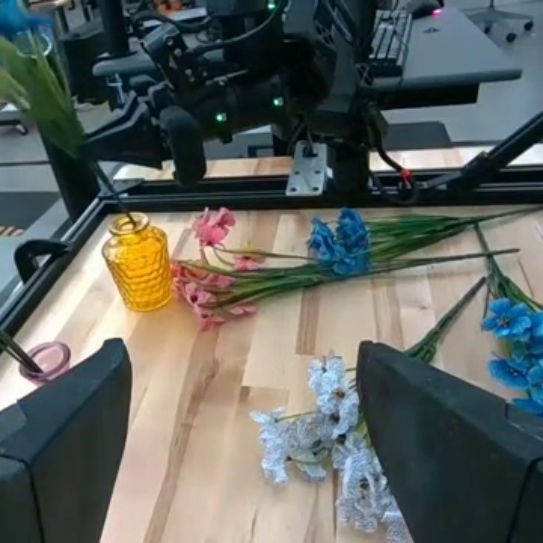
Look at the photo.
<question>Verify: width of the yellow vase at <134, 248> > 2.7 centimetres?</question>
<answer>yep</answer>
